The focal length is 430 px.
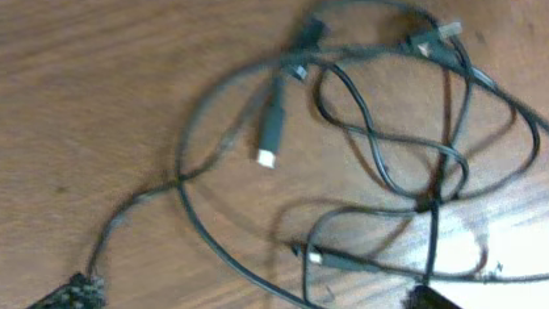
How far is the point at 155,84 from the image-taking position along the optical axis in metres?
0.216

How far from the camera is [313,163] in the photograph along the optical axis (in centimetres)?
23.7

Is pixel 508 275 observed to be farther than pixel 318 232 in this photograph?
Yes

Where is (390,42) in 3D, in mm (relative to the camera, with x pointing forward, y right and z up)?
(251, 67, 65)

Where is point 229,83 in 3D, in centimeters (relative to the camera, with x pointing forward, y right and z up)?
(22.6, -2.4, 3.8)

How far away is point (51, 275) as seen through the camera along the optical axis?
0.203 meters

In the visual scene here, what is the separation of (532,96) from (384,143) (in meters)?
0.109

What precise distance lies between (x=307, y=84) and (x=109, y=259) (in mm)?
138

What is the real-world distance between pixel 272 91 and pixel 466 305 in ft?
0.575

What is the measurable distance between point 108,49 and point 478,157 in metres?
0.222

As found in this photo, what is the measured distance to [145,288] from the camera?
21.4cm

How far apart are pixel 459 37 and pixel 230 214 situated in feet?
0.572

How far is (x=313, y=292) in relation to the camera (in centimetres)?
23.7

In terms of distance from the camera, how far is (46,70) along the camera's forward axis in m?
0.203

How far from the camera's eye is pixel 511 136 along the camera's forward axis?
271mm

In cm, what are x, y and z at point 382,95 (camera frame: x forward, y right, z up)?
(24.9, 6.2, 3.4)

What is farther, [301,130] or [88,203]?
[301,130]

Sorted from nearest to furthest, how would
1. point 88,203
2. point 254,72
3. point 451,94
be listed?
point 88,203, point 254,72, point 451,94

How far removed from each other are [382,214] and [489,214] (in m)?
0.073

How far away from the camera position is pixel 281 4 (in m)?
0.234

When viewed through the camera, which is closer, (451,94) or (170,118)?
(170,118)

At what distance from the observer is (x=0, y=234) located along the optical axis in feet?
0.646

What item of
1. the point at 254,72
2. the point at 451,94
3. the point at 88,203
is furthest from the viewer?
the point at 451,94
